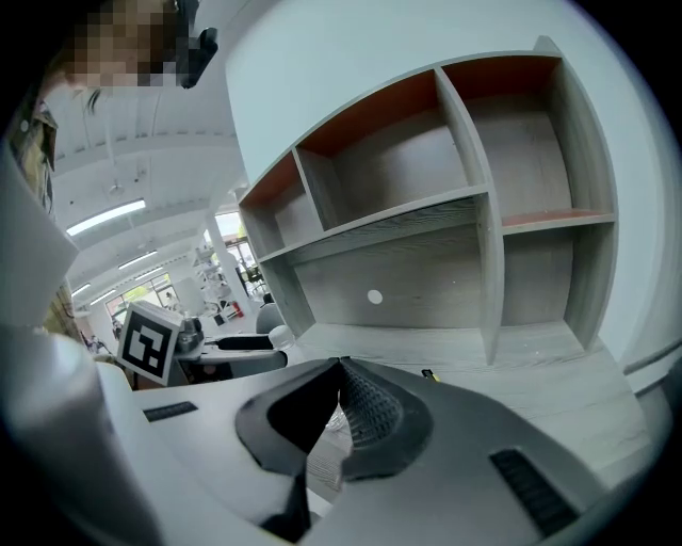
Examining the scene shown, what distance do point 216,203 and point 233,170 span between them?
42.99 inches

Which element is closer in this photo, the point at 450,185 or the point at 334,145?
the point at 450,185

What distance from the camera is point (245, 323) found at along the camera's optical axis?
112.77 inches

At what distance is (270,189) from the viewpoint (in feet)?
1.498

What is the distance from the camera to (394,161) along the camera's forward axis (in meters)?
0.317

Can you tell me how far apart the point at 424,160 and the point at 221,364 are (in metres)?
0.490

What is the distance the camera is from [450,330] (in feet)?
1.278

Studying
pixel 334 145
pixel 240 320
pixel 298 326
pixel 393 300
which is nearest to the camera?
pixel 334 145

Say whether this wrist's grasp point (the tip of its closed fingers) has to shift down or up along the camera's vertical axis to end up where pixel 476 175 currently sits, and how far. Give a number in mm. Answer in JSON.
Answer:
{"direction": "up", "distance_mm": 212}

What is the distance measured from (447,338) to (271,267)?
0.596 m

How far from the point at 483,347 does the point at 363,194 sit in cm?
48.0

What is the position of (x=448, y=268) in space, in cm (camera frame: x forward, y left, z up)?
(35.0, -25.8, 2.1)

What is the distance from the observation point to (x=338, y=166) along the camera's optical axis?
1.274ft

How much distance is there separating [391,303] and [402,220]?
0.245m

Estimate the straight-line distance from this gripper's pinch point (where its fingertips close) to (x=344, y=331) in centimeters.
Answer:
48.4

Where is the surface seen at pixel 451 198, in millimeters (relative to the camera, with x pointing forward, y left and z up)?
(199, -162, 116)

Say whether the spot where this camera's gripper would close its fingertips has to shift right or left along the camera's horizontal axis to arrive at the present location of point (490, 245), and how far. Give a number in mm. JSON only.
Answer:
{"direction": "right", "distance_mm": 249}

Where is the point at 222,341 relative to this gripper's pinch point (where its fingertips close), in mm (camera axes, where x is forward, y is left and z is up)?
(87, 168, -42)

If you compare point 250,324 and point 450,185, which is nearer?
point 450,185

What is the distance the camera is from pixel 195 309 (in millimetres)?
3479

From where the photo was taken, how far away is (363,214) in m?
0.409

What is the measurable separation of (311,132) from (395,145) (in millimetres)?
190

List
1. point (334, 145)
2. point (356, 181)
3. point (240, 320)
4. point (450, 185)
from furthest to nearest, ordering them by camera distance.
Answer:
1. point (240, 320)
2. point (356, 181)
3. point (334, 145)
4. point (450, 185)

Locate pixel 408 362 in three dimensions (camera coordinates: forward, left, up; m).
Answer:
(0.349, -0.161, -0.208)

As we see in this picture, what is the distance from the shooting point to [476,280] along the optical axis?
32.1cm

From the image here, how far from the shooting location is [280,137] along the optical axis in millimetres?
424

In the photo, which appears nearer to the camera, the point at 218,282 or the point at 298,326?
the point at 298,326
